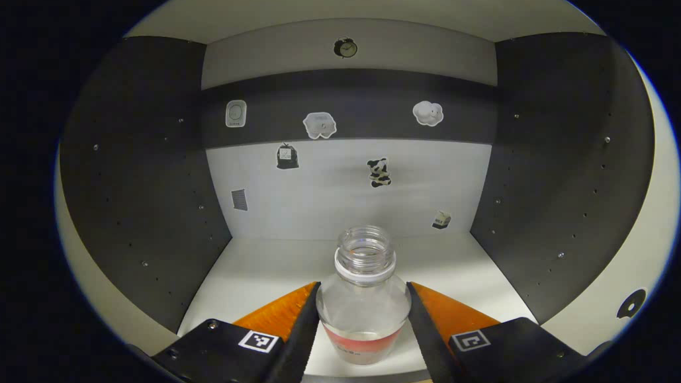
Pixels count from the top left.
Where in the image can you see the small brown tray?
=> small brown tray not visible
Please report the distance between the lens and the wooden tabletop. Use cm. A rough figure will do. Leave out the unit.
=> not in this picture
